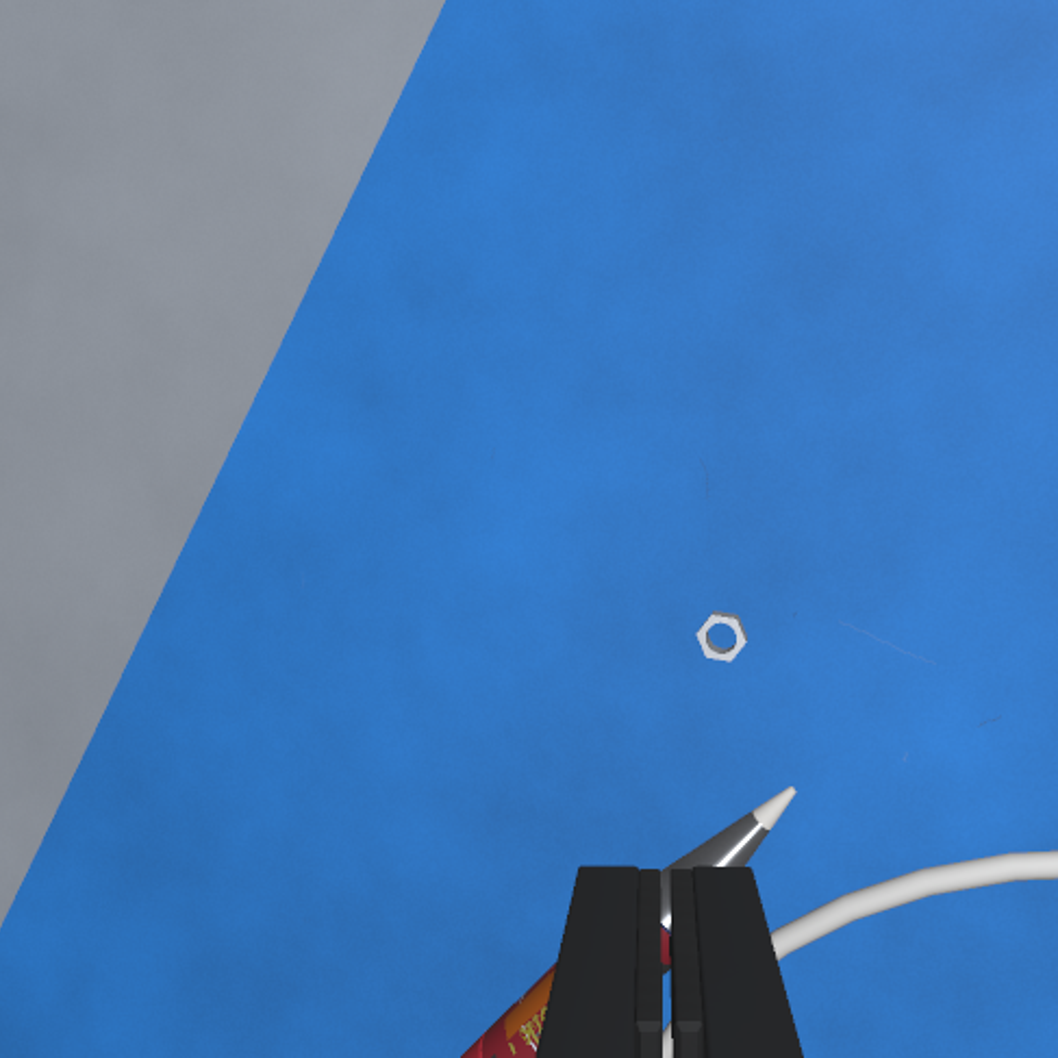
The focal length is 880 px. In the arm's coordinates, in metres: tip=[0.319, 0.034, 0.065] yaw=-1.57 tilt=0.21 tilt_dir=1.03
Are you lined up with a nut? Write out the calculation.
Nut: pixel (715, 650)
Going straight down, the gripper lands at: (744, 659)
Offset right in the image: about -0.006 m
Offset up in the image: about 0.003 m
Image right, in the arm's axes = (cos(yaw), sin(yaw)) = (cos(-1.57), sin(-1.57)) = (0.001, -1.000)
Image up, in the arm's axes = (-sin(yaw), cos(yaw)) = (1.000, 0.001)
Move = offset right * image right + offset up * image up = -0.006 * (0.001, -1.000) + 0.003 * (1.000, 0.001) = (0.003, 0.006) m
Target = tip + move = (0.319, 0.034) + (0.003, 0.006) = (0.322, 0.040) m
Length of the move = sqrt(0.003^2 + 0.006^2) = 0.007 m
Lined up (within 0.02 m)? 0.007 < 0.02, so yes
